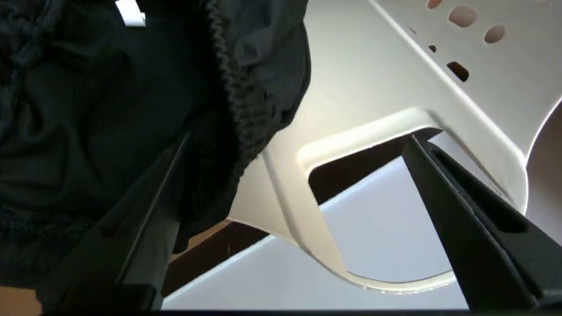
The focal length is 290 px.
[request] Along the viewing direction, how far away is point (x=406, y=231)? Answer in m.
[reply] The camera is 0.536 m from point (x=406, y=231).
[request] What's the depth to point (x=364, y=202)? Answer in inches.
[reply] Somewhere near 23.5 in.
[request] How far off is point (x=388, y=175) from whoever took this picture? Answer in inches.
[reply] It's 23.5 in away.
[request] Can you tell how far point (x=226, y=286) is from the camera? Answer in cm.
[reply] 61.3 cm.
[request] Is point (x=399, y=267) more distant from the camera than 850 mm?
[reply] No.
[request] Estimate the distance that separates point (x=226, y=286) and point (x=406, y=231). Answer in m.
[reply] About 0.388 m, straight-line.
